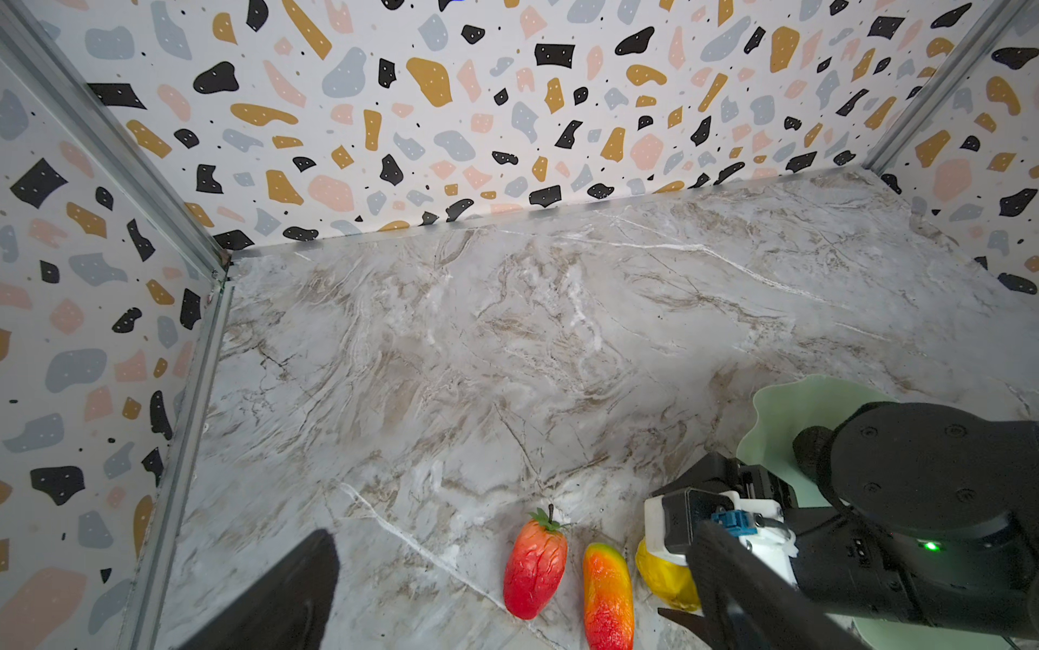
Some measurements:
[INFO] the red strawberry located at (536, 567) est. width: 4.6 cm
